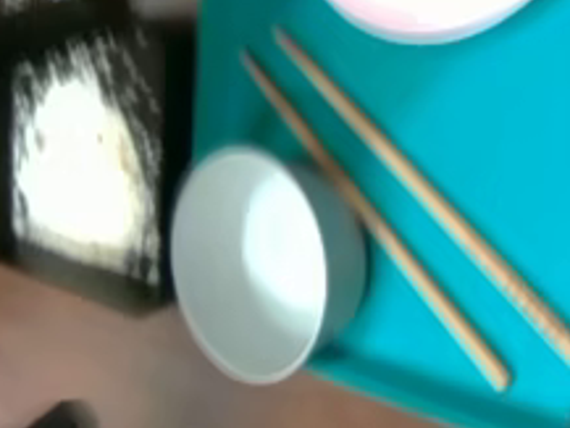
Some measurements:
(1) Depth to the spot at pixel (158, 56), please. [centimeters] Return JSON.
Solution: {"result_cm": 55.9}
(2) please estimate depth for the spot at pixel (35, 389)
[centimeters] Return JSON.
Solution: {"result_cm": 71.6}
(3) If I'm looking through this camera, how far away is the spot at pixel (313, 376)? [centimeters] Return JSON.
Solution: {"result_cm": 48.7}
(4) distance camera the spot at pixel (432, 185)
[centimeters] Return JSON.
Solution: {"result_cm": 41.4}
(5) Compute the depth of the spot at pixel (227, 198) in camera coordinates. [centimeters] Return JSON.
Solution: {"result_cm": 48.5}
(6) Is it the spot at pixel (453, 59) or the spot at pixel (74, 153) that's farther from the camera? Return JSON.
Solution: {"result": "spot at pixel (74, 153)"}
